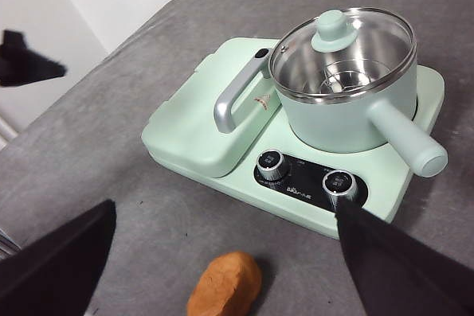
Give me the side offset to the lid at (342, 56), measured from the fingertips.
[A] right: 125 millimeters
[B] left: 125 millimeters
[A] right: 125 millimeters
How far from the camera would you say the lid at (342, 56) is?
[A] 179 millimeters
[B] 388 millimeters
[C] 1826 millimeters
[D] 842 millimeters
[B] 388 millimeters
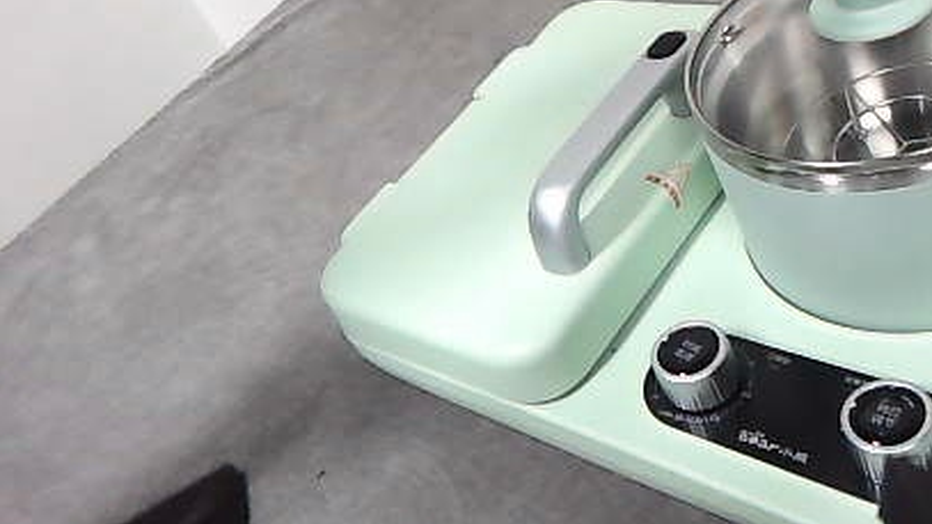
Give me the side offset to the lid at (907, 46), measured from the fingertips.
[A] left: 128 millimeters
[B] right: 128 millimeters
[B] right: 128 millimeters
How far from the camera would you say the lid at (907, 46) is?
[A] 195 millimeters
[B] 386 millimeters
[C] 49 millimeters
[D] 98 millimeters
[B] 386 millimeters
